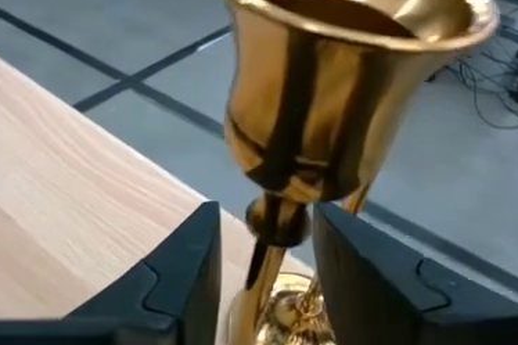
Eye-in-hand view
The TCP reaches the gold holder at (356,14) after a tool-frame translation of 0.5 inches right, 2.0 inches up and 0.3 inches back.
